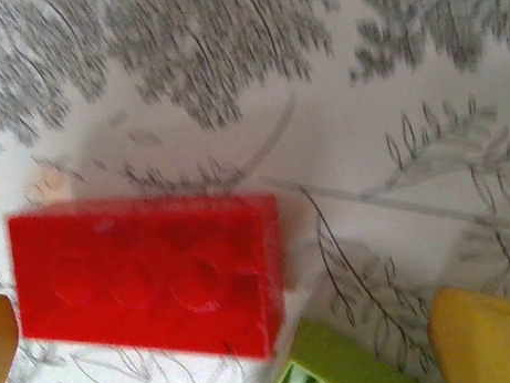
**Question:** If you rotated the image a half turn, which side of the green brick @ <347, 382> would the red brick @ <148, 271> be on, right or left?
**Answer:** right

**Question:** Scanning the photo from the right edge inward, does the green brick @ <347, 382> show up later than the red brick @ <148, 271>?
**Answer:** no

**Question:** If the picture were mirrored top-to-bottom, would the green brick @ <347, 382> then sit nearer the bottom edge than the red brick @ <148, 271>?
**Answer:** no

